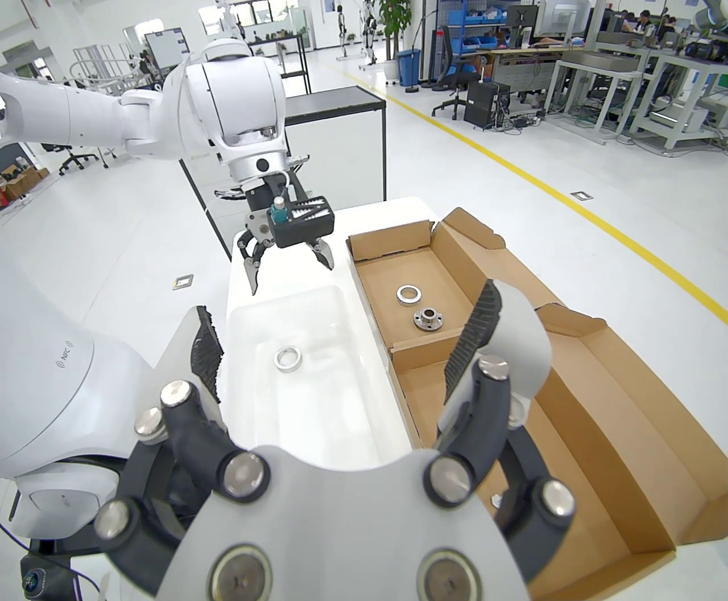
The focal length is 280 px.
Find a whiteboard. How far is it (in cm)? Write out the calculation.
Pixel: (168, 44)
Edges: (152, 53), (185, 41)
Size in the image = √((185 − 152)² + (53 − 41)²) = 35 px
Physical size ≈ 54.3 cm
Distance = focal length × physical size ÷ size in the image = 280 × 54.3 ÷ 35 = 434.4 cm
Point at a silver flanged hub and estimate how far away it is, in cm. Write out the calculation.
Pixel: (428, 320)
Edges: (413, 319), (442, 319)
Size in the image = 442 − 413 = 29 px
Physical size ≈ 5.6 cm
Distance = focal length × physical size ÷ size in the image = 280 × 5.6 ÷ 29 = 54.1 cm
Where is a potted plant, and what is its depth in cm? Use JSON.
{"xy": [395, 13], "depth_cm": 436.5}
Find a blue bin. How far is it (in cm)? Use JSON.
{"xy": [408, 65], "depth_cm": 445.6}
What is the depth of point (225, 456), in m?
0.062
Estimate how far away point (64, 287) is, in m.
1.900
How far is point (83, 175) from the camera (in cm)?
368.6
